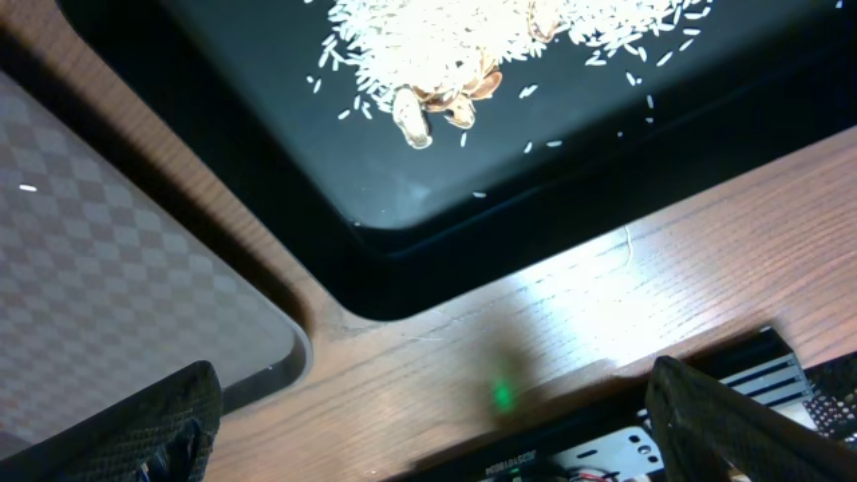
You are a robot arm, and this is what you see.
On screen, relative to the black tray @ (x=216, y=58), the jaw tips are lower.
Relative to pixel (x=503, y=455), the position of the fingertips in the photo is higher.
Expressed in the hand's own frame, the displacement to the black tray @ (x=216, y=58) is 0.087 metres left, 0.065 metres up and 0.121 metres forward.
